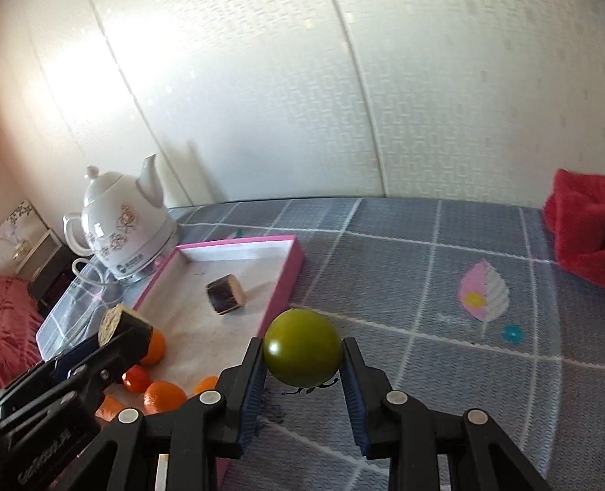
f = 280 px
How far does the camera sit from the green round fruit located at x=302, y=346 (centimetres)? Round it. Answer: 10 cm.
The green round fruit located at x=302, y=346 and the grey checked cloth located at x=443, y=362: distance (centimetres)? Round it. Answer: 13 cm.
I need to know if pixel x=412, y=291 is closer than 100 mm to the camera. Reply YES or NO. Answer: NO.
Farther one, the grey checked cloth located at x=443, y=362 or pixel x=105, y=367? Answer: The grey checked cloth located at x=443, y=362.
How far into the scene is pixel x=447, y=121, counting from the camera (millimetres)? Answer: 244 mm.
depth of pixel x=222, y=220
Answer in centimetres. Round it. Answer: 43 cm.
